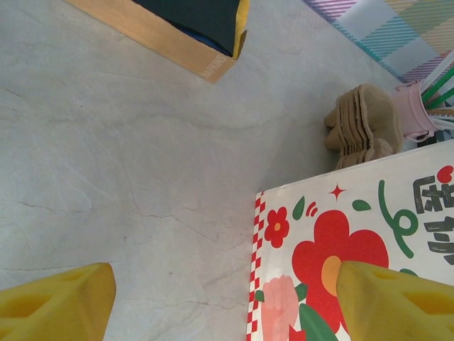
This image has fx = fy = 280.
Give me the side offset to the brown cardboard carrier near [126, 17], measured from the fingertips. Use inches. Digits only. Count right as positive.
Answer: -4.1
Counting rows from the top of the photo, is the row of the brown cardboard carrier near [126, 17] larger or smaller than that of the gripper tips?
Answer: smaller
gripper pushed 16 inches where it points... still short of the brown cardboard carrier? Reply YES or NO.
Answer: NO
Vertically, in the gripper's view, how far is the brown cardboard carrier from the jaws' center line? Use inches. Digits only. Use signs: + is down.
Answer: -3.6
